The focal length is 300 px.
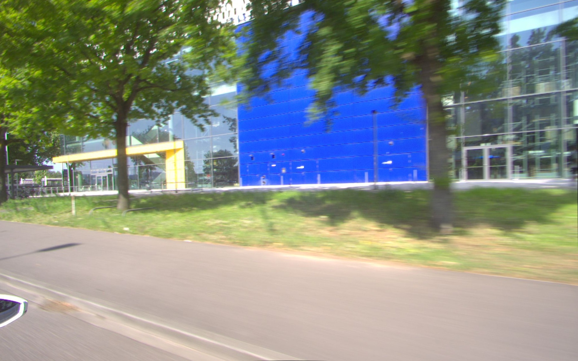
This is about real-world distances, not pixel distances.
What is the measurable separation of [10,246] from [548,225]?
41.4 ft

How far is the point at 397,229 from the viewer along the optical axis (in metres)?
7.43

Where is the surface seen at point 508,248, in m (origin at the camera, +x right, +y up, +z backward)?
(4.07, -1.12, -5.48)

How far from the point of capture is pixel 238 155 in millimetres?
29049

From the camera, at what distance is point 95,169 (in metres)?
41.7

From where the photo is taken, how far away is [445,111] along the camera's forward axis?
6.60m

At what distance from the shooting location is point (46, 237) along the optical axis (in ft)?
25.8

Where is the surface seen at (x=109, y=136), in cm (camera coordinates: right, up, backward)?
(-790, 210, -1295)

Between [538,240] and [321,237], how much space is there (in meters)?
4.32

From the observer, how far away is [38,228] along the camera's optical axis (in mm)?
9436

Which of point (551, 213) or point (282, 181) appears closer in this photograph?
point (551, 213)

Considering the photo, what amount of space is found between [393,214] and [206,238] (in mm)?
5542

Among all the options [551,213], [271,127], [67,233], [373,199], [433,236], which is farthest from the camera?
[271,127]

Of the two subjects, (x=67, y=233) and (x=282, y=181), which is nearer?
(x=67, y=233)

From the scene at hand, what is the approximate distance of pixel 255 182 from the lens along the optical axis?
28.2 meters

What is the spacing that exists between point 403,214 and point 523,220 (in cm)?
281

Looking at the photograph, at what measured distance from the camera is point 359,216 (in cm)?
879

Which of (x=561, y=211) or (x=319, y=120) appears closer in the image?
(x=319, y=120)

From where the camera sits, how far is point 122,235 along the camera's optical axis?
7.94m

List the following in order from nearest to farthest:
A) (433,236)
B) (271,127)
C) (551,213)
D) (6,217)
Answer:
(433,236), (551,213), (6,217), (271,127)

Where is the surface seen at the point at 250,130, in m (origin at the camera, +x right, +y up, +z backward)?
(-3.77, 5.14, -28.36)

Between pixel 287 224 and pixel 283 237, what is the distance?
137cm

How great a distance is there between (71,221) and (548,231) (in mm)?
13700
